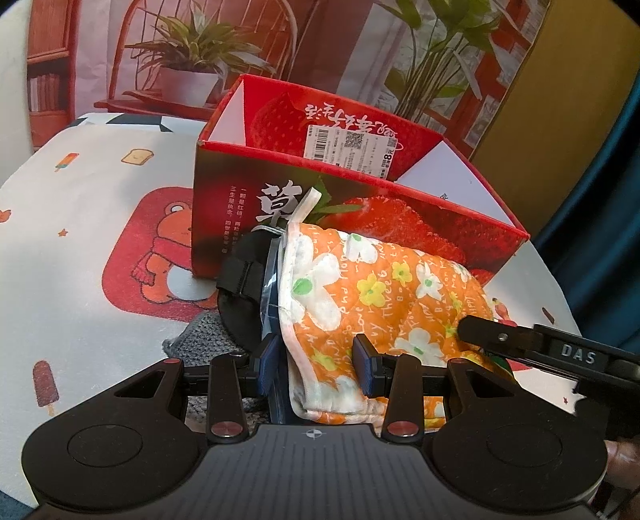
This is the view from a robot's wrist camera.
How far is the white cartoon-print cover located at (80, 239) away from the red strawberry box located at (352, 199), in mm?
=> 261
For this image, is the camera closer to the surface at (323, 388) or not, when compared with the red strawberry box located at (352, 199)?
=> yes
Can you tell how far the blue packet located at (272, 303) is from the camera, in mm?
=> 155
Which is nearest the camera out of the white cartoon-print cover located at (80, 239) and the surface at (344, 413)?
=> surface at (344, 413)
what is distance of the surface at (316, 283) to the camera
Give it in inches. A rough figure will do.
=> 7
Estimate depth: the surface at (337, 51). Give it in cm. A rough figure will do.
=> 50
